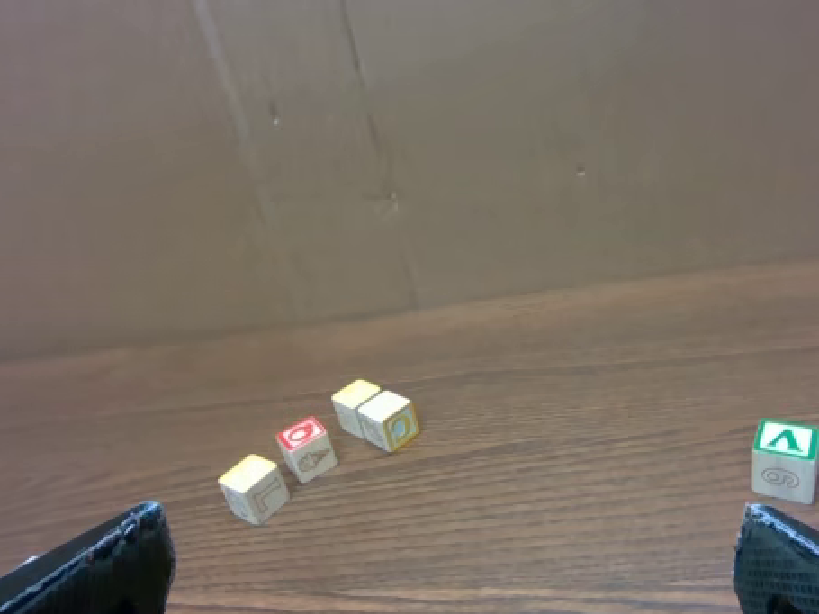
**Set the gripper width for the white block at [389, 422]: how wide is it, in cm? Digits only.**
4.4

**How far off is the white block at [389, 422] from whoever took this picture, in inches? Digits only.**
16.5

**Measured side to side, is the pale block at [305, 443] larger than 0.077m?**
no

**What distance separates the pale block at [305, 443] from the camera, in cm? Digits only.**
41.0

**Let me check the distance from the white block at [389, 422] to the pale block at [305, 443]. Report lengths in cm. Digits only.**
6.1

